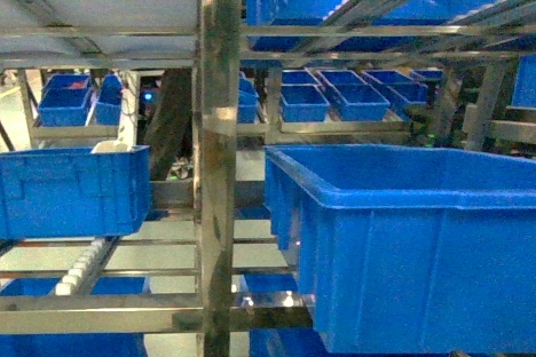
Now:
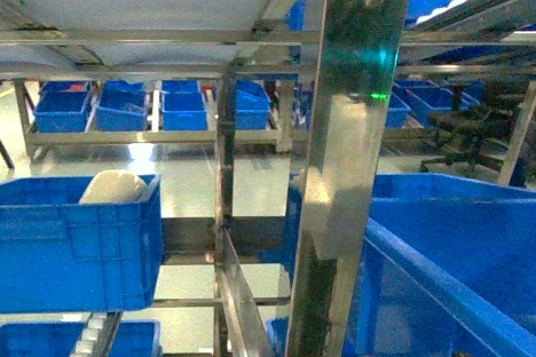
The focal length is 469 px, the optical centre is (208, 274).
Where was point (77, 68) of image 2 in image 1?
[82, 55]
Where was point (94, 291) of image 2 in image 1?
[95, 219]
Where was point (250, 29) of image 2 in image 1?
[195, 24]
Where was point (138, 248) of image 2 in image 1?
[128, 187]
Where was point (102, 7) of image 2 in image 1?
[100, 10]
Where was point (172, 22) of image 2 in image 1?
[145, 19]
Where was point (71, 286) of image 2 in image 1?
[78, 216]
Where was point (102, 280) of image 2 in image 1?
[101, 212]
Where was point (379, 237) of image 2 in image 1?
[285, 161]
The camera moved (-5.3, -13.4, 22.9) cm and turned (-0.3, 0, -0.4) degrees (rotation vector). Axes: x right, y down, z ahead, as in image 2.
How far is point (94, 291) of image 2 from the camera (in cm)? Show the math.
Same point in image 1: (95, 219)
Lens distortion: small
Corrected for the turn = (95, 219) rotated by (0.3, 0, 0.4) degrees = (95, 216)
Parallax in y = 216 - 291 = -75 px
Pixels from centre = 216 - 274 = -58 px
Depth = (focal length * move down - pixels from centre * move ahead) / parallax = (469 * (-13.4) - (-58) * 22.9) / (-75) = (-6284.6 - (-1328.2)) / (-75) = -4956.4 / (-75) = 66.1 cm
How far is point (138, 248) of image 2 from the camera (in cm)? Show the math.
Same point in image 1: (128, 187)
Lens distortion: small
Corrected for the turn = (128, 187) rotated by (0.3, 0, 0.4) degrees = (129, 184)
Parallax in y = 184 - 248 = -64 px
Pixels from centre = 184 - 274 = -90 px
Depth = (focal length * move down - pixels from centre * move ahead) / parallax = (469 * (-13.4) - (-90) * 22.9) / (-64) = (-6284.6 - (-2061)) / (-64) = -4223.6 / (-64) = 66.0 cm
